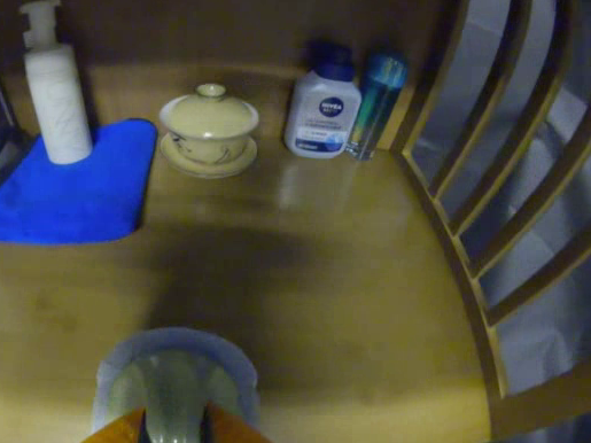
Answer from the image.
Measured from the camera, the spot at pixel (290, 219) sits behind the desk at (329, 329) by 6.9 centimeters.
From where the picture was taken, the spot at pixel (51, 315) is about 21.2 centimeters away.
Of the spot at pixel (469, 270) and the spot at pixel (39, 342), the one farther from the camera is the spot at pixel (469, 270).
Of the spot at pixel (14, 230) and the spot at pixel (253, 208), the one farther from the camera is the spot at pixel (253, 208).
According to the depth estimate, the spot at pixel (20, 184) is 26.8 centimeters from the camera.
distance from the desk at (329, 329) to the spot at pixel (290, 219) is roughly 11.7 centimeters
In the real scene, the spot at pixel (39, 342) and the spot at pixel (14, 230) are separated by 11.2 centimeters, point to point.
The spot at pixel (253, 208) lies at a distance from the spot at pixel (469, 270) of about 20.3 centimeters.
